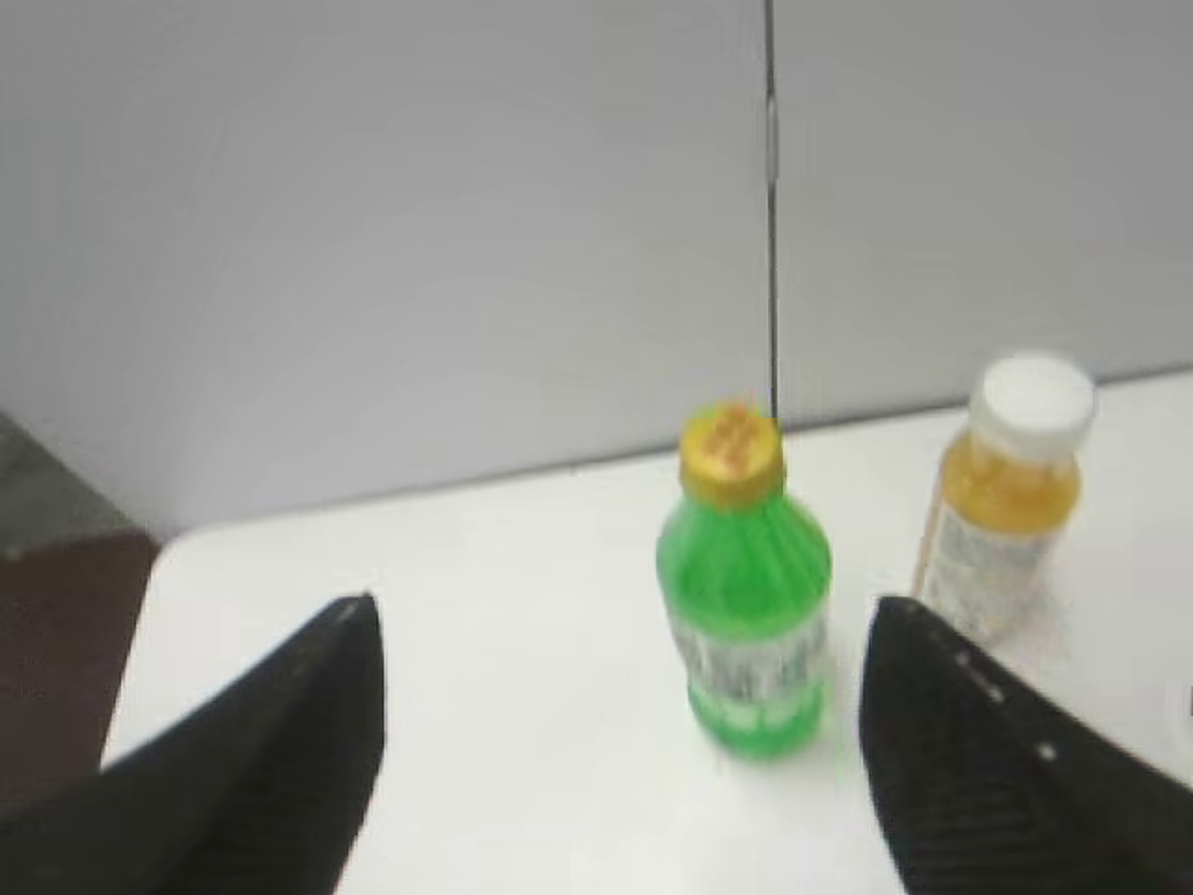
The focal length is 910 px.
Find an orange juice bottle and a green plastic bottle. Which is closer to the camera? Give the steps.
Orange juice bottle: pixel (1003, 500), depth ≈ 35.8 cm
Green plastic bottle: pixel (746, 590), depth ≈ 30.8 cm
Depths: 30.8 < 35.8
Closer to the camera: green plastic bottle
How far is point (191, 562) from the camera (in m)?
0.59
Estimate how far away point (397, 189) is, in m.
0.40
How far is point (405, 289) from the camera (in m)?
0.45
